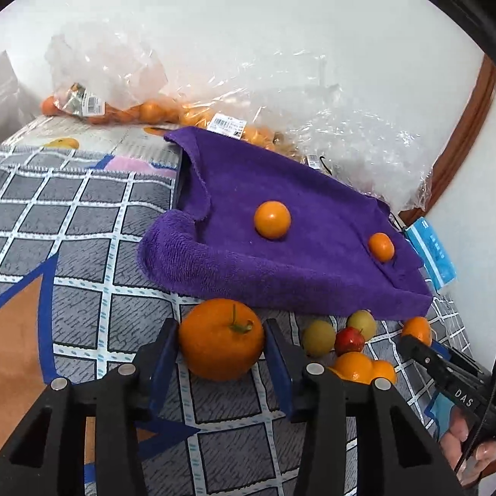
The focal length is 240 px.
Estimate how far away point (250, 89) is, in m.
0.308
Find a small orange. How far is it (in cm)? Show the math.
Pixel: (272, 216)
Edges: (272, 200), (272, 239)
Size in the image = 239 − 200 = 39 px
Real size ≈ 3.3 cm
Distance from the camera = focal length × real size ÷ size in the image = 240 × 3.3 ÷ 39 = 20.3 cm
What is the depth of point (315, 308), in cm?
16.2
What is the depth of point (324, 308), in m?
0.164
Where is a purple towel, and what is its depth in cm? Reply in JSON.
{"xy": [204, 250], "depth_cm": 12.4}
